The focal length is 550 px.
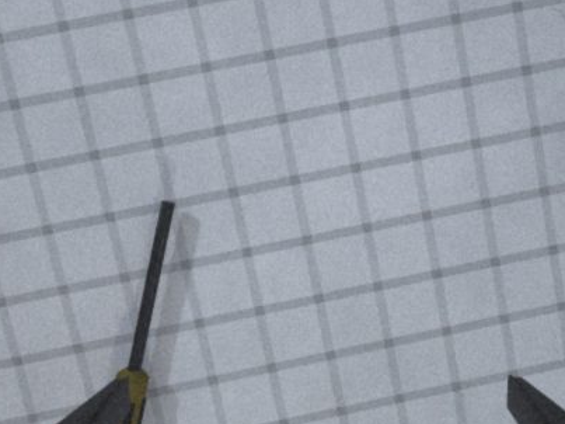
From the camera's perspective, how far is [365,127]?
0.200m

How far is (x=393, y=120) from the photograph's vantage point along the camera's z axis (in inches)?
7.86

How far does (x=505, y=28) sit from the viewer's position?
0.194 metres

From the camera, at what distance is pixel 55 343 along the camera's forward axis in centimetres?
21.4

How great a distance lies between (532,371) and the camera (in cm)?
21.2

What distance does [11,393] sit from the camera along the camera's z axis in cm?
21.7

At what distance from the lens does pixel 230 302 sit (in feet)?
0.690

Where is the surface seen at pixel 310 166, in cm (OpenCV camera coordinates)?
(1.1, -1.7, 20.3)

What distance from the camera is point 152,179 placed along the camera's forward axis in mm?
204

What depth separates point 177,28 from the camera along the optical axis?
19.6 centimetres

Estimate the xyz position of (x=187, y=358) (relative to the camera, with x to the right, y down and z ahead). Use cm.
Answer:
(-3.6, 5.5, 21.4)
